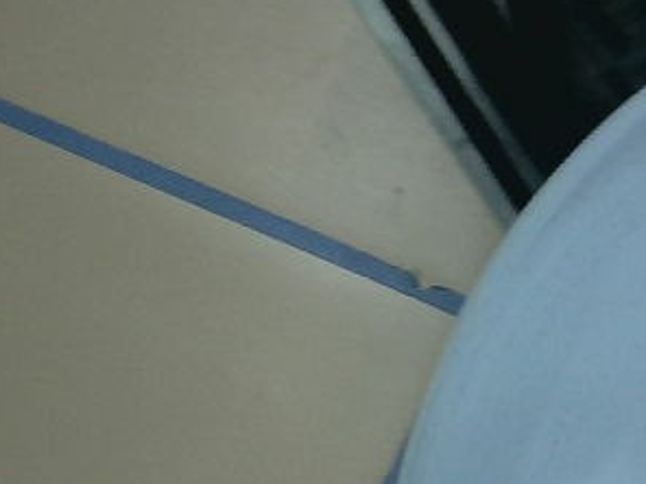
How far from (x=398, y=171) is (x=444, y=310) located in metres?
0.059

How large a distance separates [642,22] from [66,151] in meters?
0.219

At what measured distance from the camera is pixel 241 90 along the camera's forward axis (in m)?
0.377

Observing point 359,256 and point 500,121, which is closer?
point 500,121

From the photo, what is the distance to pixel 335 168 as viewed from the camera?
0.381 m

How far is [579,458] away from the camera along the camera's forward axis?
206mm

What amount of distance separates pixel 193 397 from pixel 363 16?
0.584 ft

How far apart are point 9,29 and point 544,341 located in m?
0.269

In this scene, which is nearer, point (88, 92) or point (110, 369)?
point (88, 92)

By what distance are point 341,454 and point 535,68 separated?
0.602 feet

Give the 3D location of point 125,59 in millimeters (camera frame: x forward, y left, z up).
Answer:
(382, 74, 68)

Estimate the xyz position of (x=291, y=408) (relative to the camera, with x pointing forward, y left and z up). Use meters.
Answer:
(0.424, 0.013, -0.070)

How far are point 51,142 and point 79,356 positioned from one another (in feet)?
0.313

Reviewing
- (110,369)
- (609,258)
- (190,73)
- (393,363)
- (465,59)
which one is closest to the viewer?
(609,258)

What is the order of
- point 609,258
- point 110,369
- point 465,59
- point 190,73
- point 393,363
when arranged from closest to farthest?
1. point 609,258
2. point 465,59
3. point 190,73
4. point 393,363
5. point 110,369

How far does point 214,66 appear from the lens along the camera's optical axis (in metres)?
0.376

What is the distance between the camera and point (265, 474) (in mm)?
438

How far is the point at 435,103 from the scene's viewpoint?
13.60 inches

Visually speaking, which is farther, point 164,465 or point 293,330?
point 164,465

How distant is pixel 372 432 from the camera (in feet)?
1.379

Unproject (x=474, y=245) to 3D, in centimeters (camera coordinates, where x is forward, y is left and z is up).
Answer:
(38.2, -5.7, -0.1)

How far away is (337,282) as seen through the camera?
1.306 feet

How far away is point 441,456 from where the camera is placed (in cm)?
18.5
